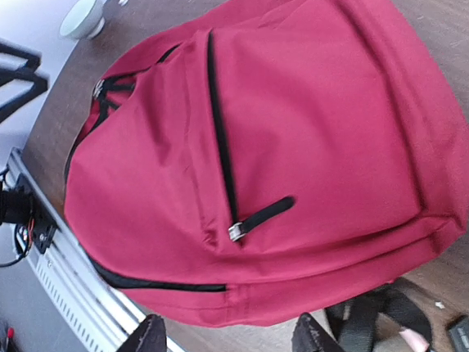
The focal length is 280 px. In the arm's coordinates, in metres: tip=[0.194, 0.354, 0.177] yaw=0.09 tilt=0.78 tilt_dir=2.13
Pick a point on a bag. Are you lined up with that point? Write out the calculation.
Bag: at (272, 160)
Going straight down, the gripper lands at: (293, 286)
Error right in the image ≈ -0.009 m
Error up in the image ≈ 0.100 m
Image right, in the arm's axes = (cos(yaw), sin(yaw)) = (cos(0.09), sin(0.09)) = (0.996, 0.090)
Image up, in the arm's axes = (-sin(yaw), cos(yaw)) = (-0.090, 0.996)
Move = error right × image right + error up × image up = -0.009 × (0.996, 0.090) + 0.100 × (-0.090, 0.996) = (-0.018, 0.099) m
Goal = tip + move = (0.194, 0.354) + (-0.018, 0.099) = (0.176, 0.453) m
Length of the move = √((-0.018)² + 0.099²) = 0.101 m
Lined up (within 0.02 m)? 0.101 ≥ 0.02, so no
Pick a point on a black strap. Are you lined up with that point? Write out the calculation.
Black strap: at (354, 331)
Going straight down, the gripper lands at: (293, 286)
Error right in the image ≈ 0.049 m
Error up in the image ≈ -0.038 m
Image right, in the arm's axes = (cos(yaw), sin(yaw)) = (cos(0.09), sin(0.09)) = (0.996, 0.090)
Image up, in the arm's axes = (-sin(yaw), cos(yaw)) = (-0.090, 0.996)
Move = error right × image right + error up × image up = 0.049 × (0.996, 0.090) + (-0.038) × (-0.090, 0.996) = (0.052, -0.033) m
Goal = tip + move = (0.194, 0.354) + (0.052, -0.033) = (0.246, 0.321) m
Length of the move = √(0.052² + (-0.033)²) = 0.062 m
Lined up (within 0.02 m)? 0.062 ≥ 0.02, so no
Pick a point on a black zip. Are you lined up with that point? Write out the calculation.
Black zip: at (238, 230)
Going straight down, the gripper lands at: (293, 286)
Error right in the image ≈ -0.037 m
Error up in the image ≈ 0.046 m
Image right, in the arm's axes = (cos(yaw), sin(yaw)) = (cos(0.09), sin(0.09)) = (0.996, 0.090)
Image up, in the arm's axes = (-sin(yaw), cos(yaw)) = (-0.090, 0.996)
Move = error right × image right + error up × image up = -0.037 × (0.996, 0.090) + 0.046 × (-0.090, 0.996) = (-0.041, 0.042) m
Goal = tip + move = (0.194, 0.354) + (-0.041, 0.042) = (0.153, 0.396) m
Length of the move = √((-0.041)² + 0.042²) = 0.059 m
Lined up (within 0.02 m)? 0.059 ≥ 0.02, so no
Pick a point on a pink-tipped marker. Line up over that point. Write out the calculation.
Pink-tipped marker: at (414, 342)
Going straight down, the gripper lands at: (293, 286)
Error right in the image ≈ 0.106 m
Error up in the image ≈ -0.067 m
Image right, in the arm's axes = (cos(yaw), sin(yaw)) = (cos(0.09), sin(0.09)) = (0.996, 0.090)
Image up, in the arm's axes = (-sin(yaw), cos(yaw)) = (-0.090, 0.996)
Move = error right × image right + error up × image up = 0.106 × (0.996, 0.090) + (-0.067) × (-0.090, 0.996) = (0.112, -0.057) m
Goal = tip + move = (0.194, 0.354) + (0.112, -0.057) = (0.306, 0.297) m
Length of the move = √(0.112² + (-0.057)²) = 0.126 m
Lined up already (within 0.02 m)? 0.126 ≥ 0.02, so no
